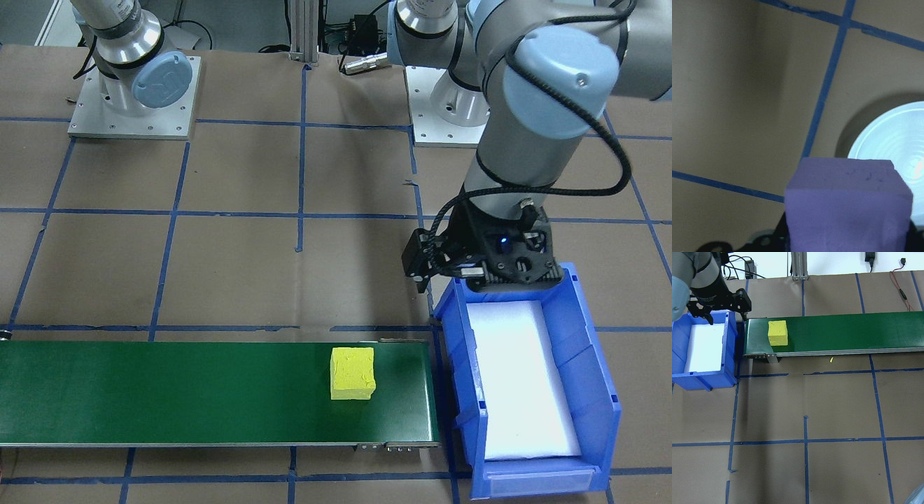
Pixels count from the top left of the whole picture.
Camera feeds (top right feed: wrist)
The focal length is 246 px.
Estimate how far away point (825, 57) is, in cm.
28.3
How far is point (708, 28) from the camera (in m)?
0.274
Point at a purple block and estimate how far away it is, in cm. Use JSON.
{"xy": [848, 206], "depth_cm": 12.0}
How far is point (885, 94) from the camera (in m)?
0.296
